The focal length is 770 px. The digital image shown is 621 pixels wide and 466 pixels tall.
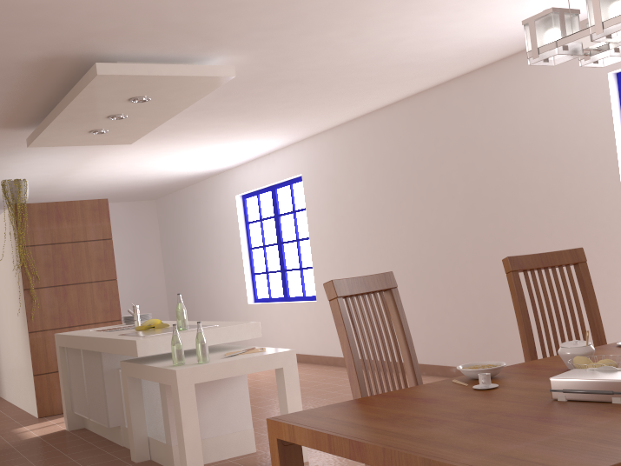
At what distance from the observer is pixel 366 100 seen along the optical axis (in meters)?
6.89

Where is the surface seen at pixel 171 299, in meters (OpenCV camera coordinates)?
(-2.27, 1.09, 12.44)

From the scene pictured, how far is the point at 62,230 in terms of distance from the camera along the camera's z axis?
284 inches

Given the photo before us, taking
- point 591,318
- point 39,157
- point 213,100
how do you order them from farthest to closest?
point 39,157
point 213,100
point 591,318

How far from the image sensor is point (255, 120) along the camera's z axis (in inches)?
280

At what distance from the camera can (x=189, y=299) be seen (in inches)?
463

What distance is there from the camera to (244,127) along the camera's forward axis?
24.2ft

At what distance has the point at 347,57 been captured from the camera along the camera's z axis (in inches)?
212

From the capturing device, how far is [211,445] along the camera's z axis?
180 inches

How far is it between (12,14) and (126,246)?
8.86 metres

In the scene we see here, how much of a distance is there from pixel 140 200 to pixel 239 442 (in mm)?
8335

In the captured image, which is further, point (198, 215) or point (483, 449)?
point (198, 215)

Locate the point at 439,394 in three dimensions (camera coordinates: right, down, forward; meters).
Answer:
(0.34, 0.42, 2.02)

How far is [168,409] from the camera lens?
14.6ft

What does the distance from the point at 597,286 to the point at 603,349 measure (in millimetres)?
3133

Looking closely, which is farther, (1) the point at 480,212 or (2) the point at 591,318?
(1) the point at 480,212

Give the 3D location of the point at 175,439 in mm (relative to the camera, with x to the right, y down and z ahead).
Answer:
(-799, 1219, 4463)

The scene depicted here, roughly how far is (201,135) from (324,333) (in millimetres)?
2599

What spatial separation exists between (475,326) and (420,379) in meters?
4.11

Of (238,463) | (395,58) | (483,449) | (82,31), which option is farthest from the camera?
(395,58)

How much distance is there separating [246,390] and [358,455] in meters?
3.23

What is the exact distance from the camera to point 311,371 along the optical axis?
8.10 m

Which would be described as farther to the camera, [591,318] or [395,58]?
[395,58]
